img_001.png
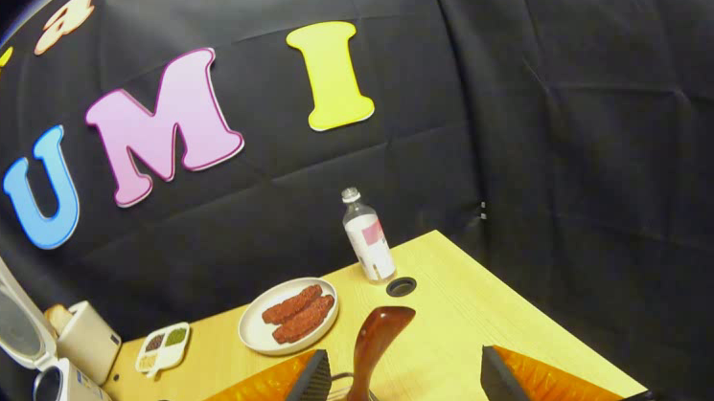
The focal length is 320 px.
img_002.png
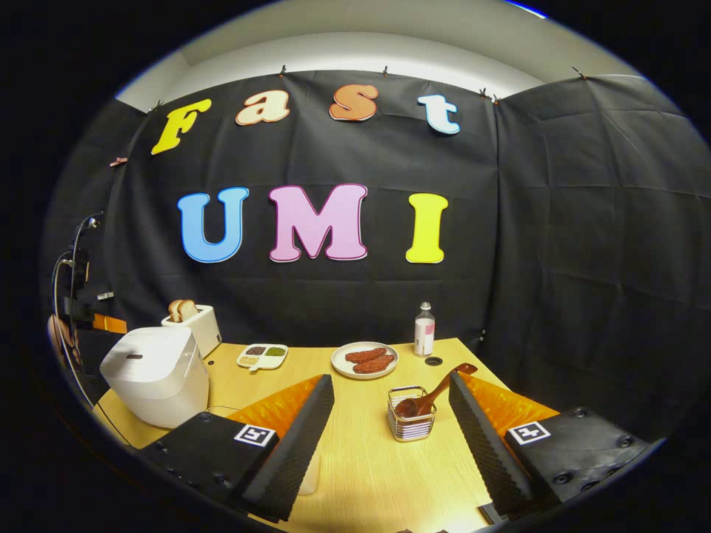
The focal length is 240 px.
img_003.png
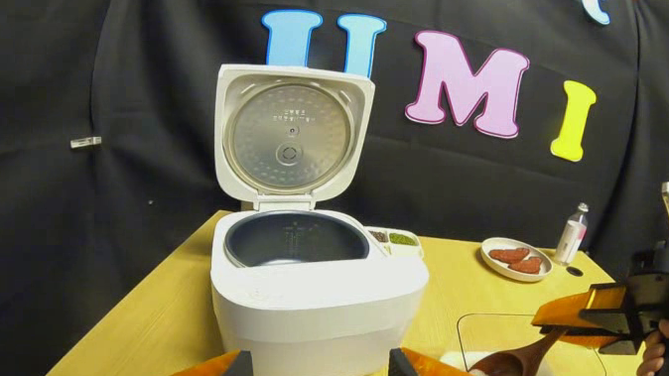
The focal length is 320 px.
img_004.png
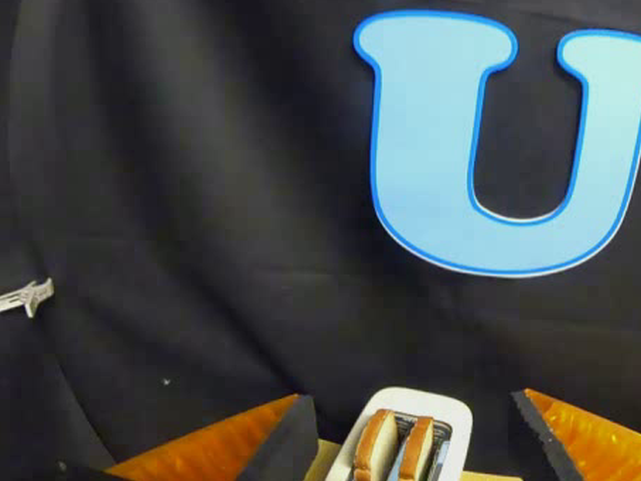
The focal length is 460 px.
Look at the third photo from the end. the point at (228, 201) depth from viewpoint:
0.780 m
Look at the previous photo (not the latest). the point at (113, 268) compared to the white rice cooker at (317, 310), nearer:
the white rice cooker at (317, 310)
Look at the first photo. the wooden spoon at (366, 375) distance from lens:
0.187 m
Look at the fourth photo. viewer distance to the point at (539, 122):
0.397 m
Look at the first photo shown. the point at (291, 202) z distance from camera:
0.717 m
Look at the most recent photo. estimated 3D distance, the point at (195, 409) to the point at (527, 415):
0.719 m
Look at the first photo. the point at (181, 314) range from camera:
0.668 m
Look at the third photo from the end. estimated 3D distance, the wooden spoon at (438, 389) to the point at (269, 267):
0.712 m
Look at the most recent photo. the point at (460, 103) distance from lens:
0.417 m
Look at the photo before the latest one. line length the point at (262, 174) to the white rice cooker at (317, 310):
0.308 m
